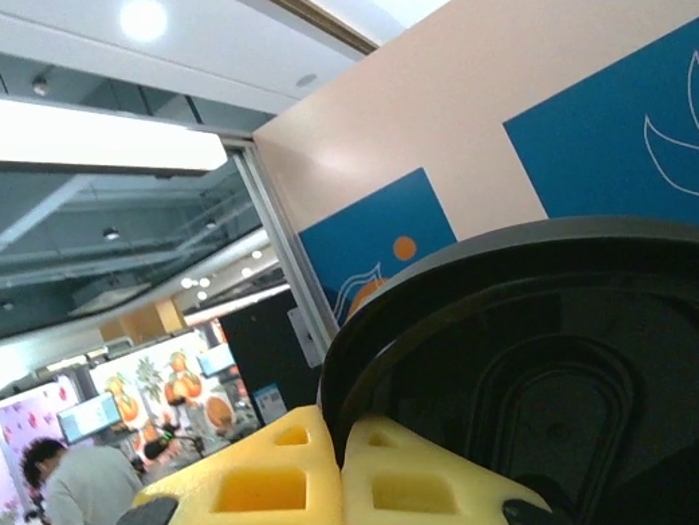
> Measure the surface at (69,512) to the surface at (552,184), straight line. Tell me briefly.
Looks like 2549 mm.
> how far away is the lid at (577,359) from the surface at (222,200)
Tell me briefly.
Roughly 5465 mm.
> I want to know how far the surface at (97,344) is from the camera. Answer in a sentence.
That's 4867 mm.
> What's the camera-distance offset of the surface at (69,512) beyond the lid at (577,359)? Tell me briefly.
Around 2236 mm, I think.
> Estimate depth: the surface at (576,4). Tell me briefly.
Depth: 652 mm.
> Estimate, in the real 3D scene, the distance from the surface at (446,493) to the surface at (663,8). Tell me briefly.
Close to 730 mm.
